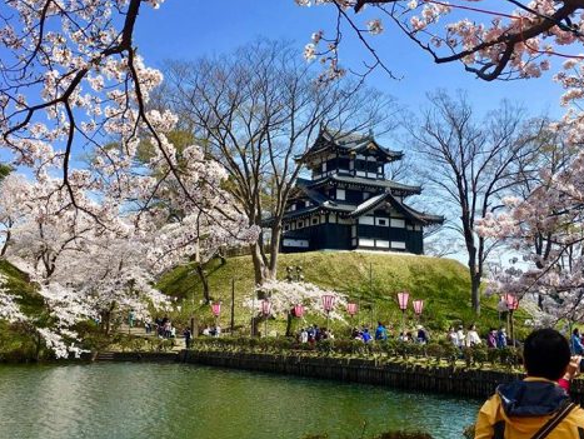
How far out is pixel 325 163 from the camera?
41.8 metres

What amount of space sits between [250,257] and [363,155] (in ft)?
37.3

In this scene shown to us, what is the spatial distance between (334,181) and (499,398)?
121 feet

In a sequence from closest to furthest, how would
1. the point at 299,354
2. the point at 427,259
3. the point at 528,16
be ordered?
the point at 528,16 < the point at 299,354 < the point at 427,259

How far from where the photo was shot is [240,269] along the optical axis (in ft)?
121

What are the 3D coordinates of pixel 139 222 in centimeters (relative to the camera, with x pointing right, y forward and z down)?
(-175, 648, 3)

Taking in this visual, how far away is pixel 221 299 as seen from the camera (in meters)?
34.5

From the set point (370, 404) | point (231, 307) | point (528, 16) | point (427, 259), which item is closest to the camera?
point (528, 16)

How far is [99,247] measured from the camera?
1070 inches

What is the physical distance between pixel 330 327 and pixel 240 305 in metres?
6.23

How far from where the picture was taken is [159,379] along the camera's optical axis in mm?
18021

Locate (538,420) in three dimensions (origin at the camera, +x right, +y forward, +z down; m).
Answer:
(0.91, 2.07, 0.74)

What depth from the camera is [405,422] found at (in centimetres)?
1133

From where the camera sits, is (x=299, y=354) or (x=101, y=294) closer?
(x=299, y=354)

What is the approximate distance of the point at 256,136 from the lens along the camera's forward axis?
25090 millimetres

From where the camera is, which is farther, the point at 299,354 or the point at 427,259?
the point at 427,259

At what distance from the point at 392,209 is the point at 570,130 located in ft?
95.2

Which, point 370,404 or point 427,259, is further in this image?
point 427,259

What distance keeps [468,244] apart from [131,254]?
56.8ft

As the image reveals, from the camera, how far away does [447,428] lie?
10.8m

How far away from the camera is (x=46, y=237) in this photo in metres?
26.6

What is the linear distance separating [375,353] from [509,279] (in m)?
8.25

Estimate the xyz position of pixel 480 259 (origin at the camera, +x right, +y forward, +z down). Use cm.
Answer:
(1014, 2987, 214)
